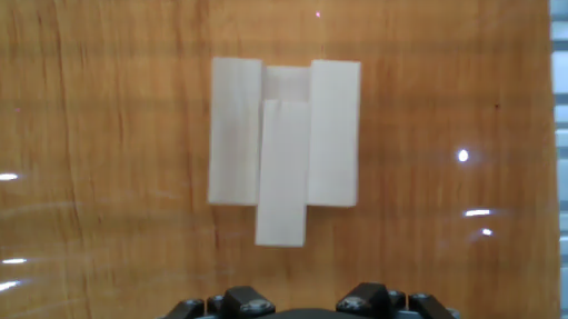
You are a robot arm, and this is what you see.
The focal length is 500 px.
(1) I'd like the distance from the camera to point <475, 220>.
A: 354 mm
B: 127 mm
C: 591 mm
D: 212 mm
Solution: A
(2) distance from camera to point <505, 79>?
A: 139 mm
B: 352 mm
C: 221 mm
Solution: B
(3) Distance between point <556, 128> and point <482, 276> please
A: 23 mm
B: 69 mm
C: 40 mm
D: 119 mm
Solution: D
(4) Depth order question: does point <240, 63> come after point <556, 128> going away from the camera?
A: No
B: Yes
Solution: A
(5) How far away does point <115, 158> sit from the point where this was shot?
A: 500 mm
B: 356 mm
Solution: B
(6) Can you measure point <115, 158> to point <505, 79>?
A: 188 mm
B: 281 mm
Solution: B
